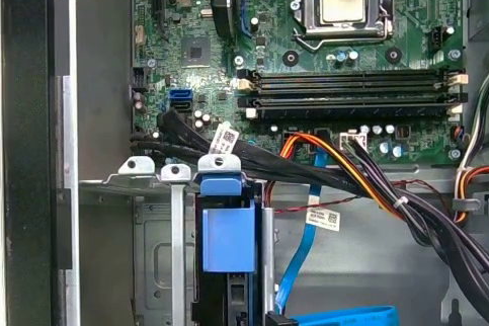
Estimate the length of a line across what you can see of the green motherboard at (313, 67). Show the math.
True size ~ 23.9 cm
Edge pixels: (139, 67), (462, 67)
Size in pixels = 462 - 139 = 323 px
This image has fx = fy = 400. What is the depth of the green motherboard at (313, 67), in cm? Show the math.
Distance from the camera = focal length * true size / size in pixels = 400 * 23.9 / 323 = 29.6 cm
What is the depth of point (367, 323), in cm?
17.9
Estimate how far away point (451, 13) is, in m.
0.293
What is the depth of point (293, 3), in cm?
29.8
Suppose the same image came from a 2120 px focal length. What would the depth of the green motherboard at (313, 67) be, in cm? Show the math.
Distance from the camera = focal length * true size / size in pixels = 2120 * 23.9 / 323 = 156.9 cm
